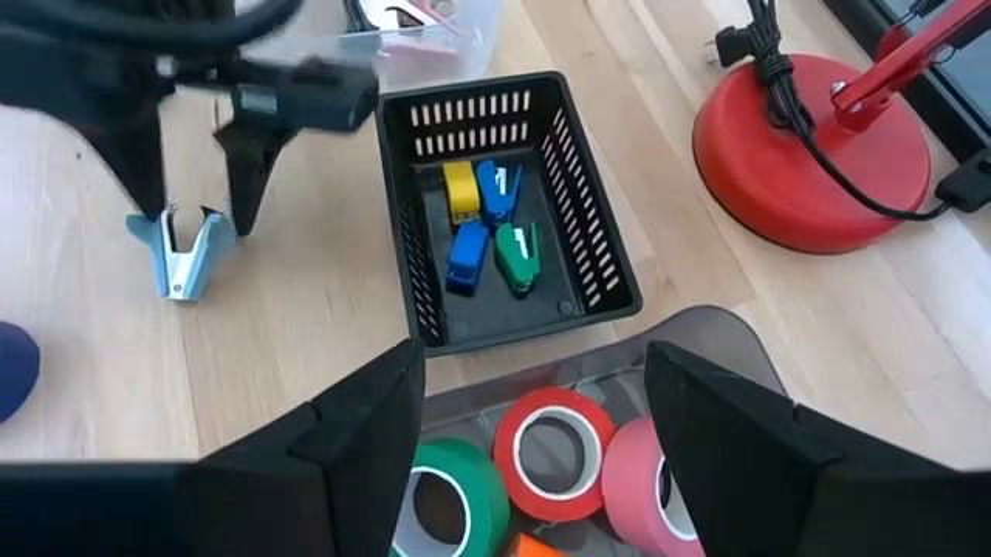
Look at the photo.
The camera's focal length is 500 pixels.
Lateral shift needed to align the end effector with the small blue plastic stapler at (x=466, y=257) in centimeters?
Answer:
left by 2.6 cm
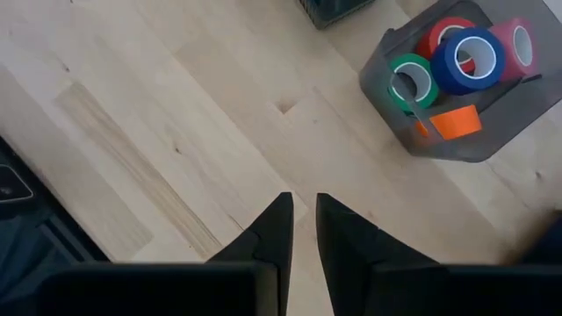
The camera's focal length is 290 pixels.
Lateral shift needed to align the end effector with the pink roll in centimeters?
Answer:
right by 22.7 cm
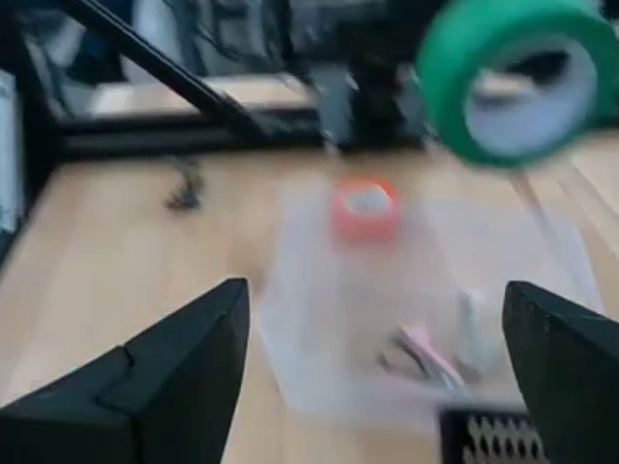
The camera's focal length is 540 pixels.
Lateral shift needed to align the end effector with the black basket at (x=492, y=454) in centimeters?
Answer:
right by 8.0 cm
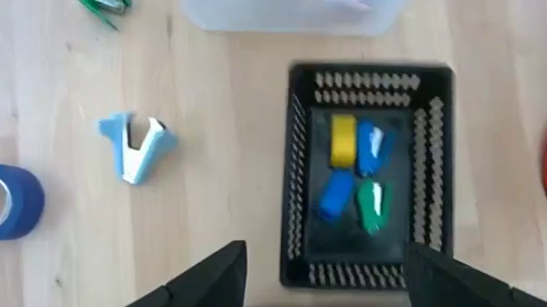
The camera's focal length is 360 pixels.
Lateral shift needed to align the end effector with the black slotted tray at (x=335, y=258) in centimeters?
Answer:
right by 2.1 cm
